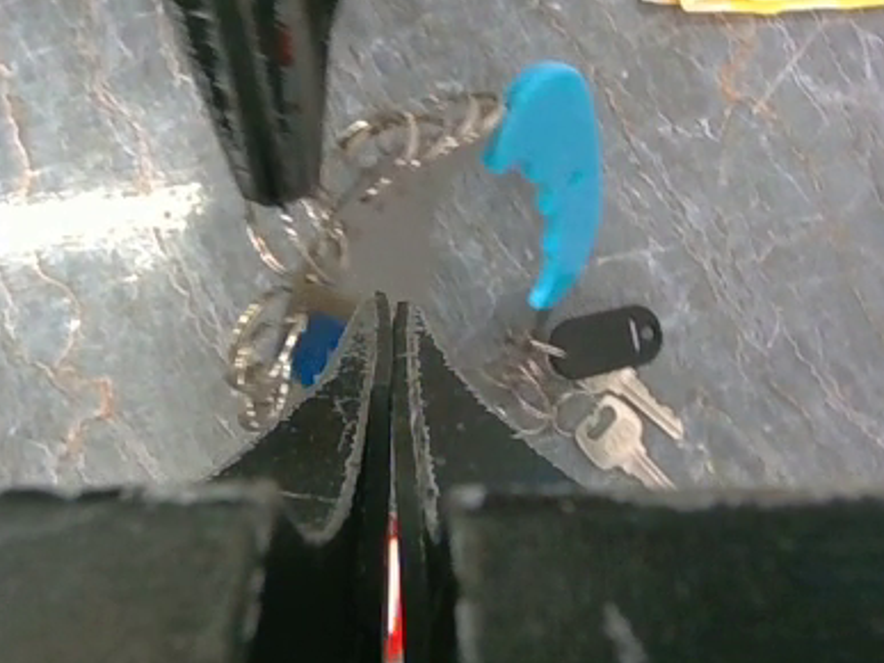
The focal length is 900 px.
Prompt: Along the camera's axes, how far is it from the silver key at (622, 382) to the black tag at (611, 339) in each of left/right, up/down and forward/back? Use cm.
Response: Left: 0.4 cm, then up: 1.6 cm, then forward: 0.1 cm.

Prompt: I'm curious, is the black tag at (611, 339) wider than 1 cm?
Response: Yes.

